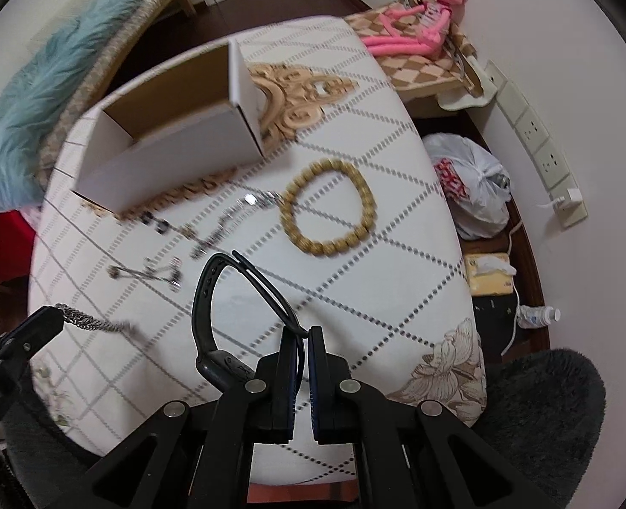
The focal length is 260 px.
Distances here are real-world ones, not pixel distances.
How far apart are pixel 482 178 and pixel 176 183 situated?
1.851 ft

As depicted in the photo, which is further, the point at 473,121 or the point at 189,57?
the point at 473,121

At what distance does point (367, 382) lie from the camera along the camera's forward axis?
163mm

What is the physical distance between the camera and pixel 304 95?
237mm

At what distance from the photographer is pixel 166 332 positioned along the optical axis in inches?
7.40

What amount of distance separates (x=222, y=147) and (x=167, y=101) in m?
0.14

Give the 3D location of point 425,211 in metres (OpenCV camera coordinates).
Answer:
(0.087, -0.034, 0.189)

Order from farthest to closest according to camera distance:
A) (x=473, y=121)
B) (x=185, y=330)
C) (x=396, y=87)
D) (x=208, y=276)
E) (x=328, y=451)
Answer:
(x=473, y=121), (x=396, y=87), (x=185, y=330), (x=328, y=451), (x=208, y=276)

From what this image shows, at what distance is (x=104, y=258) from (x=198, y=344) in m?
0.21

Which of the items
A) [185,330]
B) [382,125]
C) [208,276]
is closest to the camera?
[208,276]

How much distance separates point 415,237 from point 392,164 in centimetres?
6.6

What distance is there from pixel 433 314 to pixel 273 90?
266 millimetres

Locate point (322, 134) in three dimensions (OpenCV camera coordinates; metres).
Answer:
(0.010, -0.108, 0.220)

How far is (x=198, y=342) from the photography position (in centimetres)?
10.8

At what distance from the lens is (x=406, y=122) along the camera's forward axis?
8.45 inches

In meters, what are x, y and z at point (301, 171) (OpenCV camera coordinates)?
(-0.009, -0.069, 0.211)

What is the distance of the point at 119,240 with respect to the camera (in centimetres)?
21.9

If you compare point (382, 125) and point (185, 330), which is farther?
point (382, 125)

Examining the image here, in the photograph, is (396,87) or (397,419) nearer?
(397,419)

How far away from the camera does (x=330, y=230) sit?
0.20 metres

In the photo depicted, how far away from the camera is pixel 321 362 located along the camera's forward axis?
0.285 ft

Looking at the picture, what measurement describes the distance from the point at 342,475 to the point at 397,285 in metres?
0.15

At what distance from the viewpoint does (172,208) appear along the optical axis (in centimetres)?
21.9
